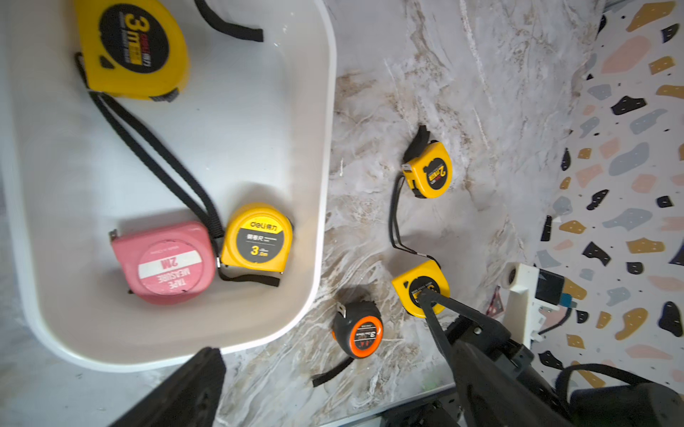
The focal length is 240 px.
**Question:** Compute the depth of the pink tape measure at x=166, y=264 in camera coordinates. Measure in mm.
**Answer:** about 181 mm

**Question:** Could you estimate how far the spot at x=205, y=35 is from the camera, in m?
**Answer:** about 0.185 m

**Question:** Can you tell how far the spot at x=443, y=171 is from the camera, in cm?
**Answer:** about 29.2 cm

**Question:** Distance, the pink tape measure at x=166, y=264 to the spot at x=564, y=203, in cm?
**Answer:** about 70.5 cm

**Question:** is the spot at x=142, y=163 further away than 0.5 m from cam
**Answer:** no

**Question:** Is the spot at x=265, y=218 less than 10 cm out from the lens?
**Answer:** no

